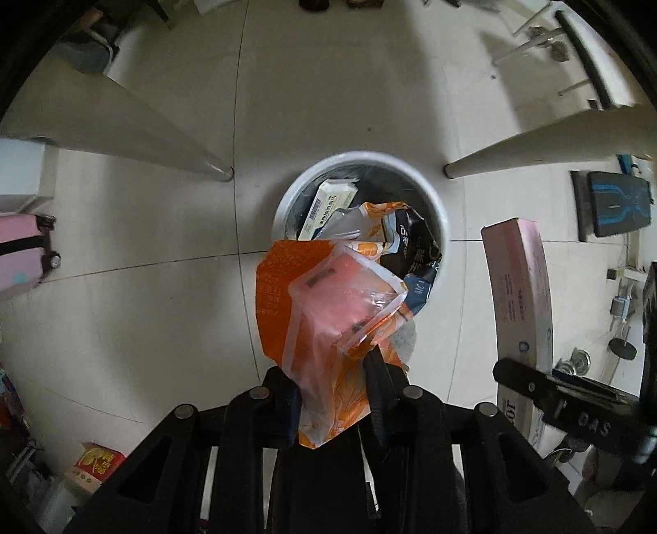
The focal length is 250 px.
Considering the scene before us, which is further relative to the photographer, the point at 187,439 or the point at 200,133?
the point at 200,133

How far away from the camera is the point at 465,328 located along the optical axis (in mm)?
656

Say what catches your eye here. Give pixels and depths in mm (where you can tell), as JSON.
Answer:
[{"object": "white trash bin", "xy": [439, 214], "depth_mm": 307}, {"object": "small carton", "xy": [329, 206]}, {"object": "tiled floor", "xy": [123, 308], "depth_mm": 573}]

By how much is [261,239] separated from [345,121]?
13.85 inches

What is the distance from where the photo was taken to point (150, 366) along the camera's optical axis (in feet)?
2.00

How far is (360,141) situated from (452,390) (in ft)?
2.55

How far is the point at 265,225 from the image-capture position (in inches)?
22.13

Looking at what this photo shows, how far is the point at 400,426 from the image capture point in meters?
0.07

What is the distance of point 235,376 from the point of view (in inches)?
24.70

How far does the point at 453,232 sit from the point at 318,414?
628mm

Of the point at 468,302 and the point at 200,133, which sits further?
the point at 468,302

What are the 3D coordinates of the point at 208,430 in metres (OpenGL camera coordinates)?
(-0.038, -0.047, -0.062)

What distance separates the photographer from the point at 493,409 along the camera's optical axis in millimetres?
61

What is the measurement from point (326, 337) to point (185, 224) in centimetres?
60.5

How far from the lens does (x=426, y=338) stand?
25.55 inches

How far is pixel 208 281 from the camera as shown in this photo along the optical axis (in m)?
0.57

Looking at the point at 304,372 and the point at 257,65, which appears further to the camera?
the point at 257,65

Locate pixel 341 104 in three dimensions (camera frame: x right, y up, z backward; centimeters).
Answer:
(2.6, 43.1, -51.9)
